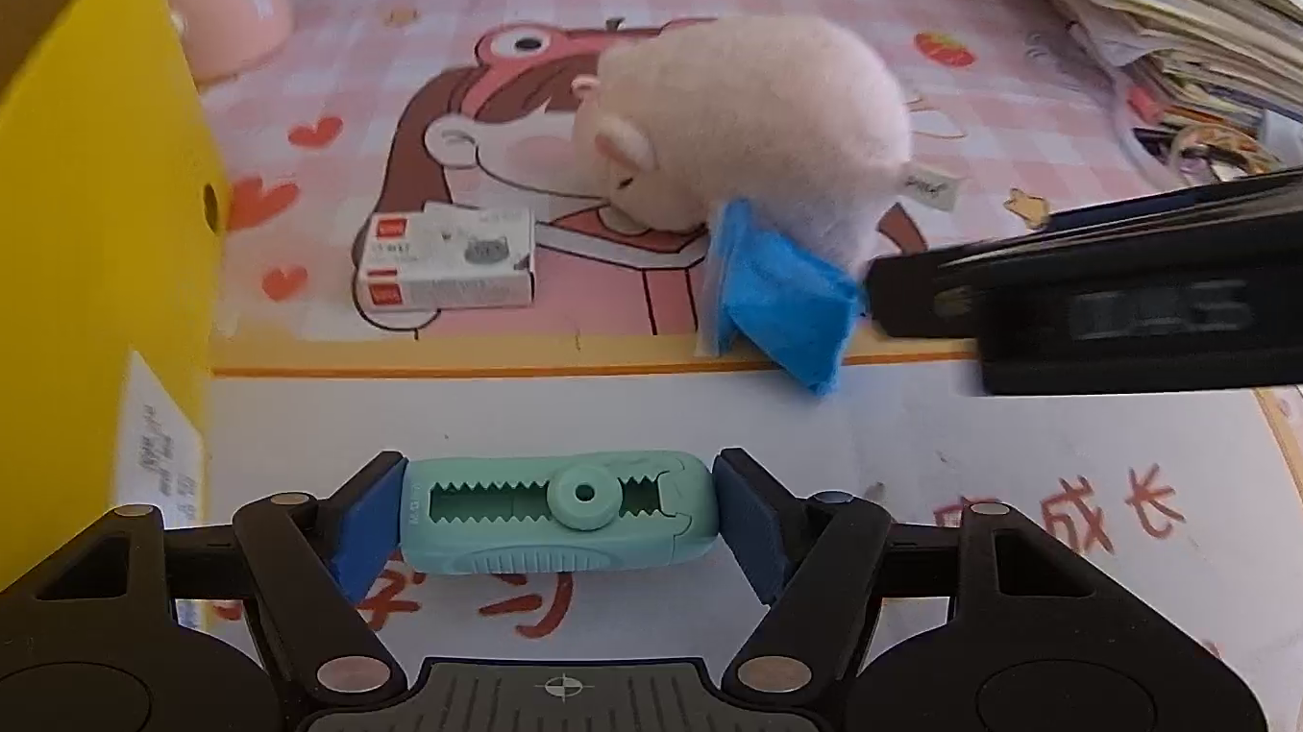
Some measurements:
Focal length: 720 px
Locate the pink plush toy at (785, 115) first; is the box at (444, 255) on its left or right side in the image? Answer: left
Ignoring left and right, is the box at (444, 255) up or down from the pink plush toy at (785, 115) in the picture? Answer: down
